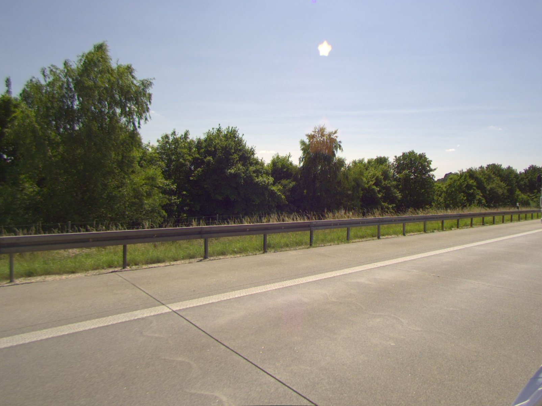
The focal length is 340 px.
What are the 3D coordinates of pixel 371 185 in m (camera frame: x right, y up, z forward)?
(13.57, 2.32, 44.71)

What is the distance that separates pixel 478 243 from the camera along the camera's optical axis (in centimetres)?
1130

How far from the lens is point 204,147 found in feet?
117

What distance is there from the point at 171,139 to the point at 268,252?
2792cm

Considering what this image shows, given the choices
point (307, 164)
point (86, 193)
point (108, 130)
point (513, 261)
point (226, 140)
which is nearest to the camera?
point (513, 261)

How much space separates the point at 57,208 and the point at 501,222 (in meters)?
27.0

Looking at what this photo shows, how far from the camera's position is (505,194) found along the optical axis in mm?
73412

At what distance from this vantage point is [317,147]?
123 feet

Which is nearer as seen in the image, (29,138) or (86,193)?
(29,138)

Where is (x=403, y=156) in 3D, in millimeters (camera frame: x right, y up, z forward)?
(21743, 7322, 54151)

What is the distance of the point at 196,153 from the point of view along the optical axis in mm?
33950

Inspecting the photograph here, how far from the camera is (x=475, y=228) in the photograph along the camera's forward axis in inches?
696

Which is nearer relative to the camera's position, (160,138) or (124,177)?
(124,177)

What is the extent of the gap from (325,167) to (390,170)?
73.1 feet

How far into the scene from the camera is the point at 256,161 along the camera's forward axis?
112 feet

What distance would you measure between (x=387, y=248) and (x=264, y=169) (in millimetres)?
25170

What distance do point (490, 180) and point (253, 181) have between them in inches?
2755

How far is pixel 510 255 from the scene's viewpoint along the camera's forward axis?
8.81 m

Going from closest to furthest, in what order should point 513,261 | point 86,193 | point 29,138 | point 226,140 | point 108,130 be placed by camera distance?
point 513,261
point 29,138
point 108,130
point 86,193
point 226,140

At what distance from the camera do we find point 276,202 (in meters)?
37.3

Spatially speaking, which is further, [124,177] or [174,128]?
[174,128]

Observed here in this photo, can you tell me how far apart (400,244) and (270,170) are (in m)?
28.7

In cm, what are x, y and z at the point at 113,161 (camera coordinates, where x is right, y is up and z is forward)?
(-967, 249, 2101)
